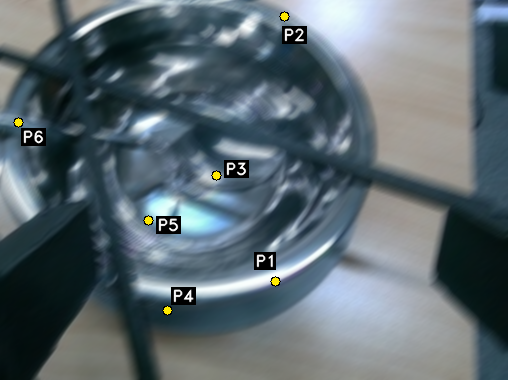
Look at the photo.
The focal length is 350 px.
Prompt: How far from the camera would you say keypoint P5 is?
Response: Keypoint P5 sits about 15.3 cm away.

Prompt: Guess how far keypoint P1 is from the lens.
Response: Maybe 10.7 cm.

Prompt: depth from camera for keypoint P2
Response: The depth is 15.6 cm.

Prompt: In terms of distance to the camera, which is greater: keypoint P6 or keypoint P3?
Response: That would be keypoint P3.

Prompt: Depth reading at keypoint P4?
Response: Close to 14.1 cm.

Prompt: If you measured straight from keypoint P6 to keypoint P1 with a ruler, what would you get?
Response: Around 10.2 cm.

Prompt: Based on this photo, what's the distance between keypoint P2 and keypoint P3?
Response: Approximately 7.8 cm.

